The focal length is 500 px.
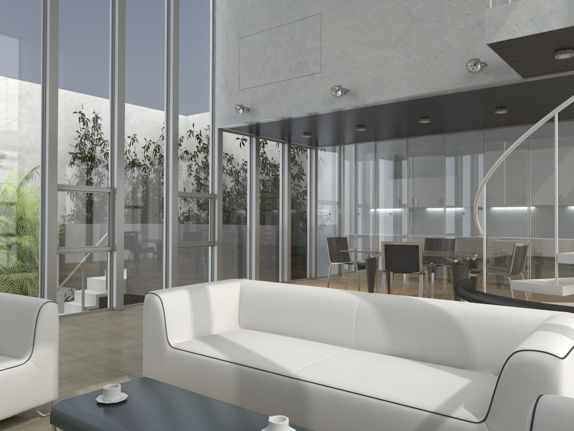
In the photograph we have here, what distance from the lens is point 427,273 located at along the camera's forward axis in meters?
7.07

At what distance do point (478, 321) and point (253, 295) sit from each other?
1665mm

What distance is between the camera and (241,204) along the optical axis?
339 inches

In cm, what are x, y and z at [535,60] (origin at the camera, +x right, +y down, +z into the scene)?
(232, -144, 463)

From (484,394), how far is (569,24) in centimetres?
303

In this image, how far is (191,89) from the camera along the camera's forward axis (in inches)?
304

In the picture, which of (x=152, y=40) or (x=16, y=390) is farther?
(x=152, y=40)

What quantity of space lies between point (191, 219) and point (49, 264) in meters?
2.34

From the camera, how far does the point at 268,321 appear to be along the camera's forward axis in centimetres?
363

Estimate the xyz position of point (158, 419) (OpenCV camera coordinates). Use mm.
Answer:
(-517, 822, 2006)

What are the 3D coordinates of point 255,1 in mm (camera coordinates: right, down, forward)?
(-472, -3243, 7538)

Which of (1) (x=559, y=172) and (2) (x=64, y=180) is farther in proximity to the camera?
(1) (x=559, y=172)

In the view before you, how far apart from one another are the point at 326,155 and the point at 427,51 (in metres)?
4.32

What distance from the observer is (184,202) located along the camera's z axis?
25.0 feet

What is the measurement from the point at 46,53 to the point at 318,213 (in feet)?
19.1

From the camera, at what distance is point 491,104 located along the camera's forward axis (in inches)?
252

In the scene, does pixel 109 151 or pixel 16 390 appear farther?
pixel 109 151

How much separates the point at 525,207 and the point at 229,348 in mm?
6224

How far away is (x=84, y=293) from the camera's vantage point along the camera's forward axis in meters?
6.32

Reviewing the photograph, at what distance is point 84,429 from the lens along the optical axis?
200 cm

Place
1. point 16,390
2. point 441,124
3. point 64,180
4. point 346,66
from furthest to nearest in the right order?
1. point 441,124
2. point 346,66
3. point 64,180
4. point 16,390

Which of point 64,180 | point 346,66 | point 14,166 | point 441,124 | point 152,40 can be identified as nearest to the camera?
point 14,166

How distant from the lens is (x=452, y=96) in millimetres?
5972
